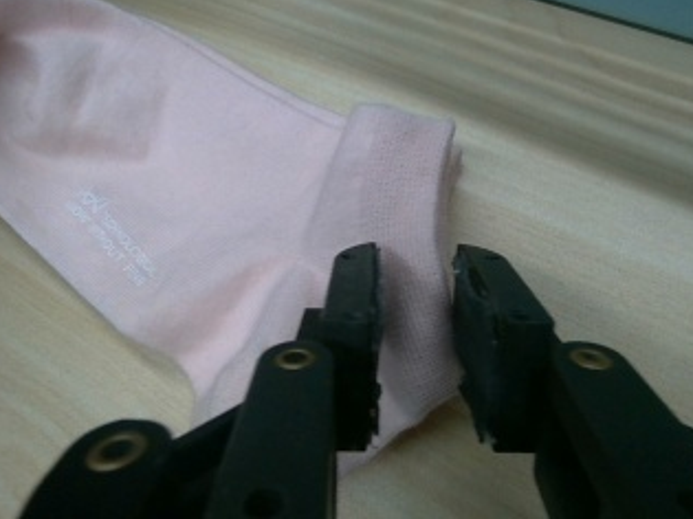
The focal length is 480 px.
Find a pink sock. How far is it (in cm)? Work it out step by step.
Position in the image: (190, 188)
Edges: (150, 346), (244, 71)
Span in pixels = sqrt((244 - 150)**2 + (346 - 71)**2) = 291 px
True span ~ 9.1 cm
Distance = focal length * true span / span in pixels = 480 * 9.1 / 291 = 15.0 cm
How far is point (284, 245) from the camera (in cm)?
11.5
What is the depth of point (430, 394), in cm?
9.1
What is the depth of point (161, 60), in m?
0.158
